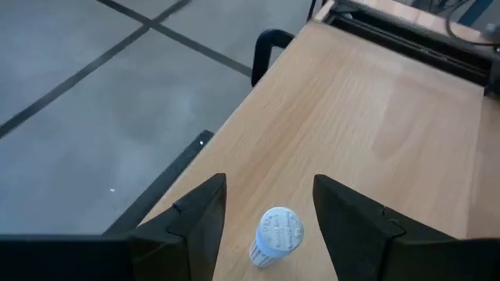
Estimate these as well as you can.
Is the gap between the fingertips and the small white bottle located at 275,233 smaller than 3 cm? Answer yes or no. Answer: Yes.
